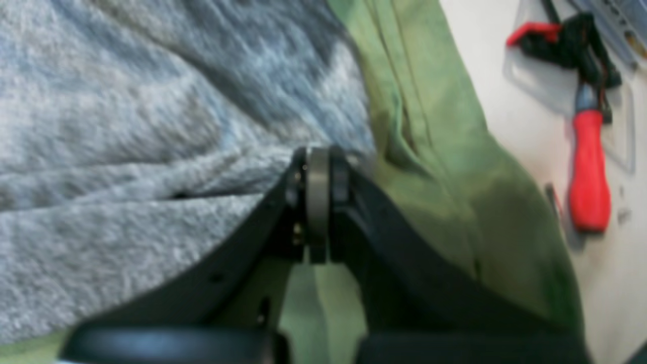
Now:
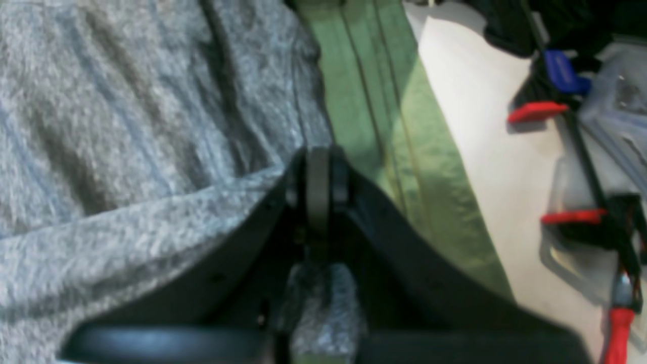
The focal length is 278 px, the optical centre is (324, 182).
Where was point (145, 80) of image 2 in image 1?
out of view
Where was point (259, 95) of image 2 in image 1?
out of view
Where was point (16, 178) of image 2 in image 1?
out of view
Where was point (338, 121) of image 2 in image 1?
out of view
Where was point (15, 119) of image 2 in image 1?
out of view
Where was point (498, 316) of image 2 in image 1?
on the gripper
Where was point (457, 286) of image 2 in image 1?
on the gripper
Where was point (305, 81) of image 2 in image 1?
out of view
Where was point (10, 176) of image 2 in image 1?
out of view
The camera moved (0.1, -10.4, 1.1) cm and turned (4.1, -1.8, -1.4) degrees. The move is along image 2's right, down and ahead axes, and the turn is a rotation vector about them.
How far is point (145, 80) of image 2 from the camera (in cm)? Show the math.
Same point in image 1: out of view, so can't triangulate
Estimated depth ≈ 17.7 cm
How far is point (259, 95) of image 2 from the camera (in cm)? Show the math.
Same point in image 1: out of view, so can't triangulate
Estimated depth ≈ 17.9 cm
